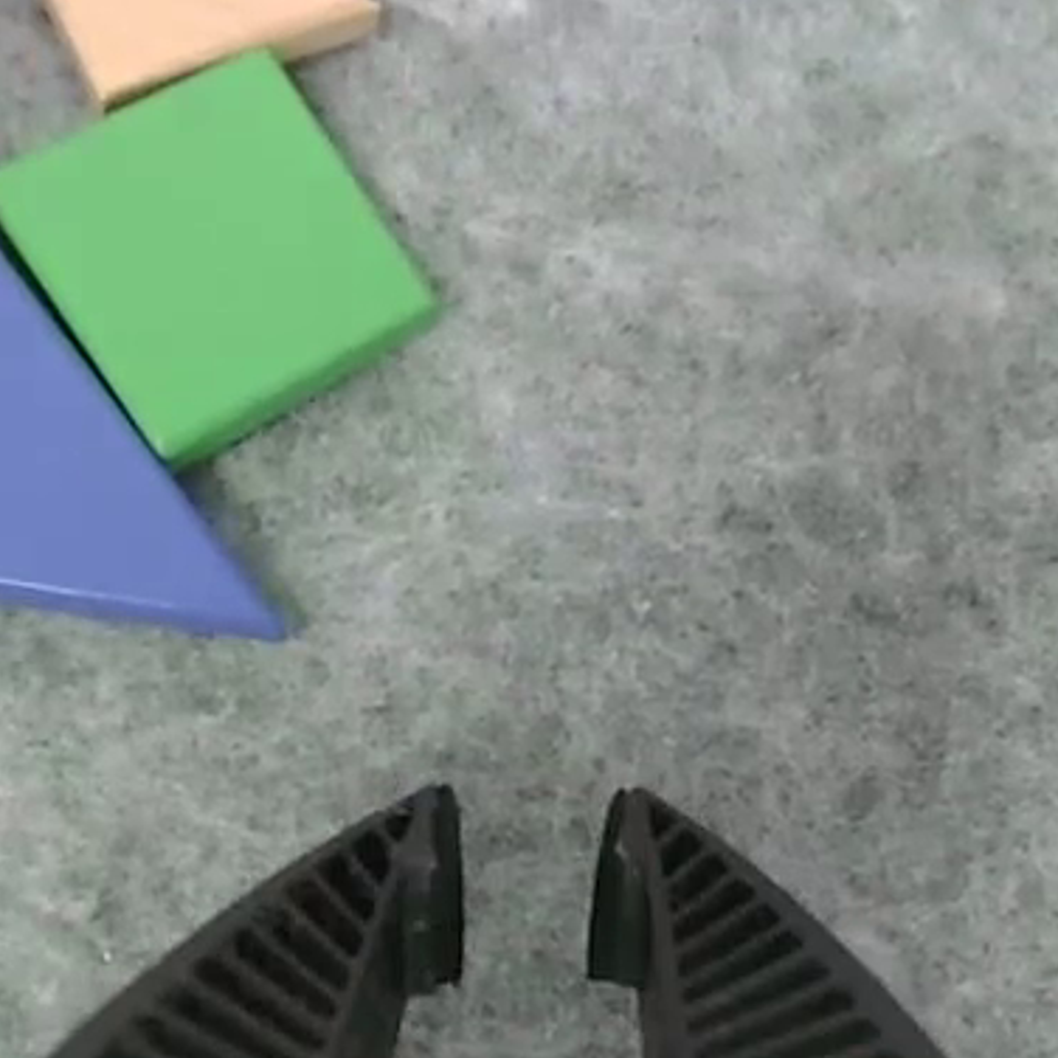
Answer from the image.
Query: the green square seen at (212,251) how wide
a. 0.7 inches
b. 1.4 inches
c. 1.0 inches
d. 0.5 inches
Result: b
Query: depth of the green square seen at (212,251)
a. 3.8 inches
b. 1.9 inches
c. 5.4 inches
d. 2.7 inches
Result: c
